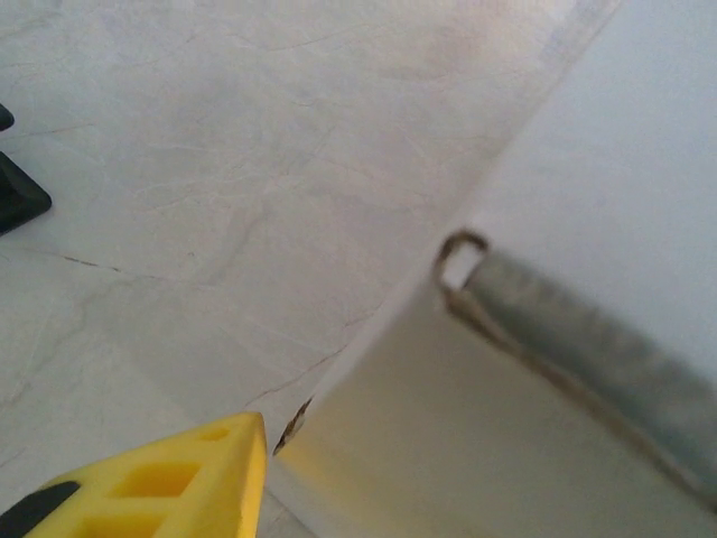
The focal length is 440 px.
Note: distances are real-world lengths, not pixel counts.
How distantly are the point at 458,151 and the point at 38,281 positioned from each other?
194 mm

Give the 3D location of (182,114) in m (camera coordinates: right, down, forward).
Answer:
(-0.073, -0.067, 0.189)

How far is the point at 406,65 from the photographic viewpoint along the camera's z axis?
0.255 m

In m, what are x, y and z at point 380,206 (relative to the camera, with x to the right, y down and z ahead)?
(0.013, -0.029, 0.198)

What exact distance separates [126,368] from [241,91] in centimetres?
13.5

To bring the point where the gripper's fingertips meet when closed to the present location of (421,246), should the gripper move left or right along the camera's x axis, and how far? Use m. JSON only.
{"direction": "right", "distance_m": 0.030}

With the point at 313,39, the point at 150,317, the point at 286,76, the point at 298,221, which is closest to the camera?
the point at 150,317

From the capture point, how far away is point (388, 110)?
23.1 centimetres

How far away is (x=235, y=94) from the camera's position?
0.204 meters

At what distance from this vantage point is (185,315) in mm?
149

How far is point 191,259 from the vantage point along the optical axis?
0.159 meters

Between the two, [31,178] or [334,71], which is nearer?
[31,178]

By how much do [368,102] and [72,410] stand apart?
18.7 cm

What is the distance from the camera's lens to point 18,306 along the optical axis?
0.135 meters

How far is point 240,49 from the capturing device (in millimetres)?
219

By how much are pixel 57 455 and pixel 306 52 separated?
8.26 inches

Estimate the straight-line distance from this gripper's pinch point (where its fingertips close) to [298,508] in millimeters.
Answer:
55

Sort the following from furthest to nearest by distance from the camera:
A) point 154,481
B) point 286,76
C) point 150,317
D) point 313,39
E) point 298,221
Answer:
point 313,39 → point 286,76 → point 298,221 → point 150,317 → point 154,481

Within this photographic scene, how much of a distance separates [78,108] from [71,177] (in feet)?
0.114

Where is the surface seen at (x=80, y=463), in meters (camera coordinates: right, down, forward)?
(-0.076, 0.054, 0.121)

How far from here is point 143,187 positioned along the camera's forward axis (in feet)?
0.548

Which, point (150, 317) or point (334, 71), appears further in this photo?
point (334, 71)

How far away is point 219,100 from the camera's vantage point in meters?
0.199

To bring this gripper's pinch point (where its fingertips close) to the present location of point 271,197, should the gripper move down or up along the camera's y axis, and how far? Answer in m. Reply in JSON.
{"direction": "up", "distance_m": 0.065}

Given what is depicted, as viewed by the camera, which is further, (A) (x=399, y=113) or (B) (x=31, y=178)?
(A) (x=399, y=113)

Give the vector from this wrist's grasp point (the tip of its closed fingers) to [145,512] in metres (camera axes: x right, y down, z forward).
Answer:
(-0.028, -0.003, -0.035)

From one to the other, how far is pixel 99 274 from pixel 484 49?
268 millimetres
